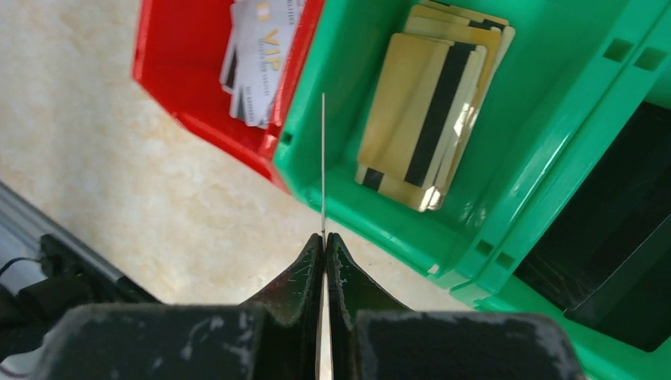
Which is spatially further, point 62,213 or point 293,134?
point 62,213

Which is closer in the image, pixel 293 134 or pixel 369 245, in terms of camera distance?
pixel 293 134

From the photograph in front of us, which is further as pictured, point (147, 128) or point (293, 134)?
point (147, 128)

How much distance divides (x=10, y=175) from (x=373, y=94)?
22.00 inches

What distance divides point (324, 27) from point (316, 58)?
1.4cm

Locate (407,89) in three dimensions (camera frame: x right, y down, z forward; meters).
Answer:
(0.044, -0.063, 0.209)

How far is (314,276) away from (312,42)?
11.7 cm

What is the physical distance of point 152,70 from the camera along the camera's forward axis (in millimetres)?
224

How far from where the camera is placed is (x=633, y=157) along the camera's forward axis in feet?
0.538

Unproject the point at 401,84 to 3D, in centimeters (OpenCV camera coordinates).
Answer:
(4.0, -6.6, 21.0)

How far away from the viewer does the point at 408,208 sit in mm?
235

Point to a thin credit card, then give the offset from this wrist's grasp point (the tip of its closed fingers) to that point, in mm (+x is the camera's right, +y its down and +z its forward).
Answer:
(323, 158), offset (-4, -42, 75)

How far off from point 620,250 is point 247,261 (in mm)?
281

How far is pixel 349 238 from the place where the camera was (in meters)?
0.273

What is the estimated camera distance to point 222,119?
0.260 metres

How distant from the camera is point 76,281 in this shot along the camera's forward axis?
0.440 metres

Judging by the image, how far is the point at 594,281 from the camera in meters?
0.185

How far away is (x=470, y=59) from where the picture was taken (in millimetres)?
190
